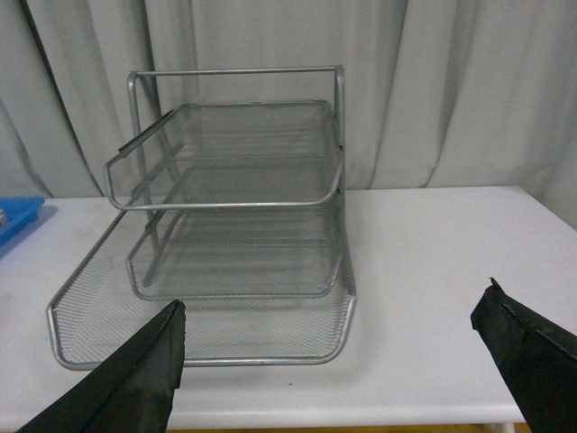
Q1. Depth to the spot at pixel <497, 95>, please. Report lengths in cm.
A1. 60.3 cm

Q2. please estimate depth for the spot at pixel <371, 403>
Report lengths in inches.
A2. 13.5 in

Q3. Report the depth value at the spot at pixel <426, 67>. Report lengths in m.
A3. 0.581 m

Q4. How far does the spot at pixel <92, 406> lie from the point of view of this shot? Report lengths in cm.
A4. 6.4 cm

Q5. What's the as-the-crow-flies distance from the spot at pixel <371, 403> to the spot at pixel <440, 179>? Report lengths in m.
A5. 0.489 m

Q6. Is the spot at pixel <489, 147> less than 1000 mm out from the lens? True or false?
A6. True

